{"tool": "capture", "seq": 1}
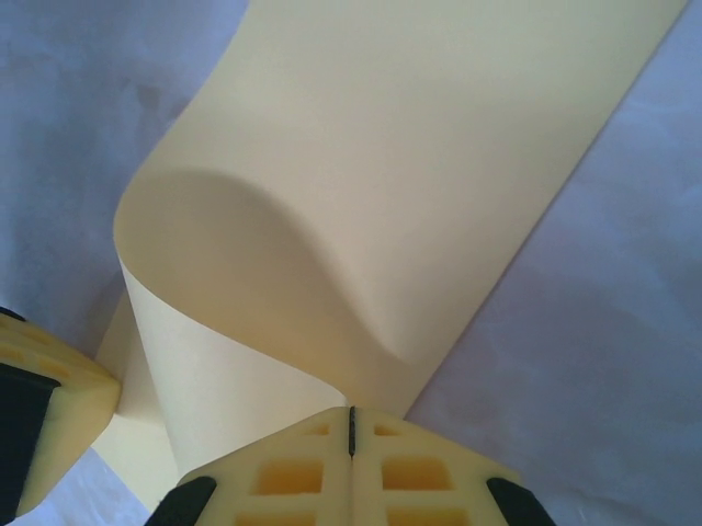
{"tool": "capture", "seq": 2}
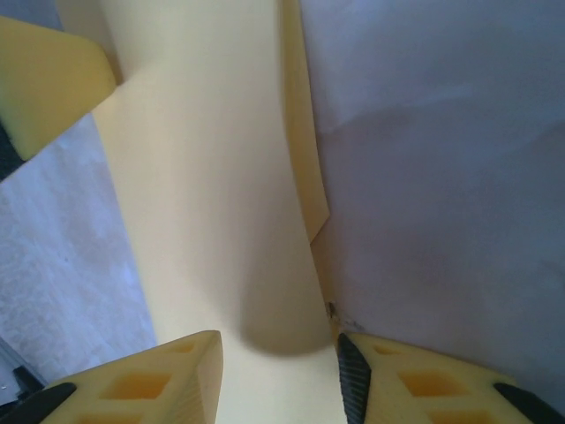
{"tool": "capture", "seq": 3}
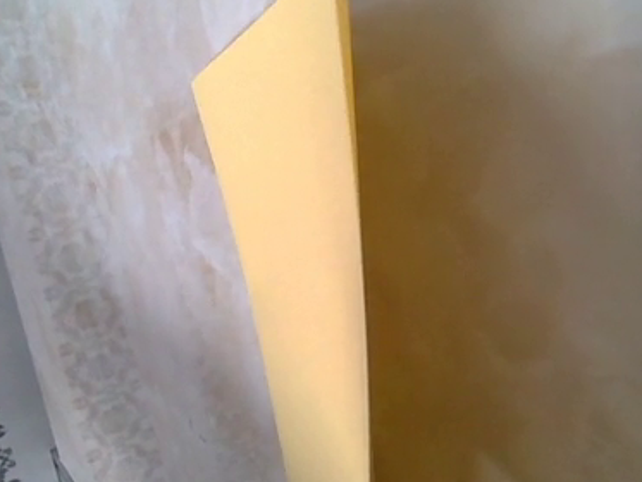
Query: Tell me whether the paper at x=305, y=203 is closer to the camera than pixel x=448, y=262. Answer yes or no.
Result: no
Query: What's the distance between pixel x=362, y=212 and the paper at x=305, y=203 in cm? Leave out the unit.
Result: 1.4
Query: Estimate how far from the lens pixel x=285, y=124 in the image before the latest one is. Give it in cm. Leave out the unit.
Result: 8.0
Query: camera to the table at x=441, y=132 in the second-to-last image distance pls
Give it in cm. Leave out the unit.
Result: 6.1
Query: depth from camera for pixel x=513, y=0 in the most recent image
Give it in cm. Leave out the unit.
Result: 8.0
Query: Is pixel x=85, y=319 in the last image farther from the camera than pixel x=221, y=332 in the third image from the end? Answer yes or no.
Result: yes
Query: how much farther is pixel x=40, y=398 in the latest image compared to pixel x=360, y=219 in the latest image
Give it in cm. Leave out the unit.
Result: 56.0
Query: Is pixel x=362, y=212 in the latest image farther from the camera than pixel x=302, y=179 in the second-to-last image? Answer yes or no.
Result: yes
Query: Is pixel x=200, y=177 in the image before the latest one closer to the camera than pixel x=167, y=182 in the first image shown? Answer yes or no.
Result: yes
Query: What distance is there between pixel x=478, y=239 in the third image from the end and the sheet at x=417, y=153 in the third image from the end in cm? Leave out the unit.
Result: 2.4
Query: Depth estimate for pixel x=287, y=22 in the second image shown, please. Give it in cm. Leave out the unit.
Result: 7.2
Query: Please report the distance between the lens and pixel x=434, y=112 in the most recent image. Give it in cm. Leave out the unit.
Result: 9.6
